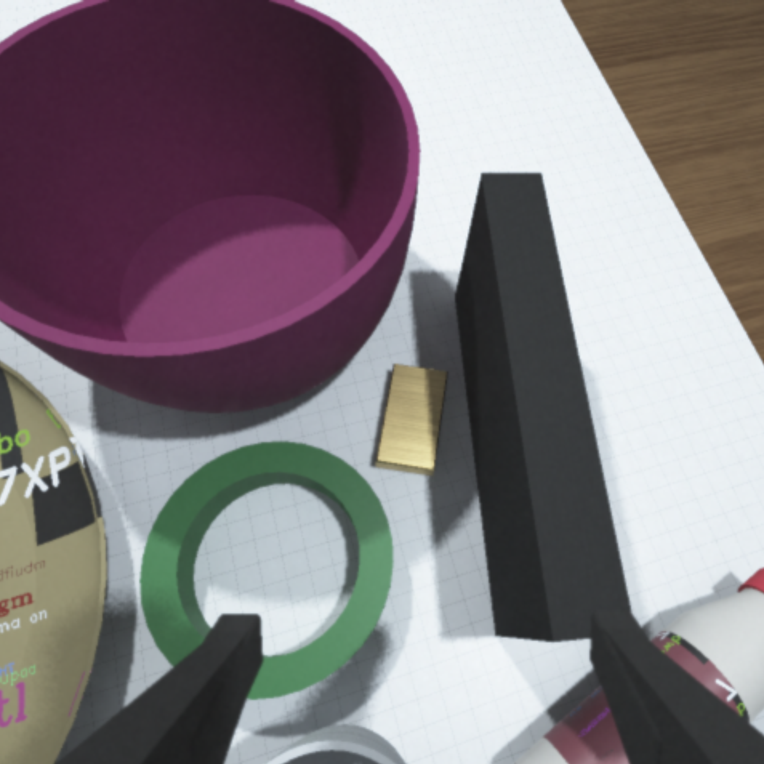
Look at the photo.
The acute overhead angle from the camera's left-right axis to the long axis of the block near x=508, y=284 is 87 deg.
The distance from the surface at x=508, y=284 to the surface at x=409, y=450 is 10.2 centimeters.
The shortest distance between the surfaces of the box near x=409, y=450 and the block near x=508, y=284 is 1.0 centimeters.
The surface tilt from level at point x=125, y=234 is 64 deg.
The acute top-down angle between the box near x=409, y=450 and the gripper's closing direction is 82 deg.
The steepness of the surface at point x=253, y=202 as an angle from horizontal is 2 deg.
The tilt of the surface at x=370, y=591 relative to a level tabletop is 0 deg.
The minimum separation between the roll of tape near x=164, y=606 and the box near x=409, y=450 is 1.1 centimeters.
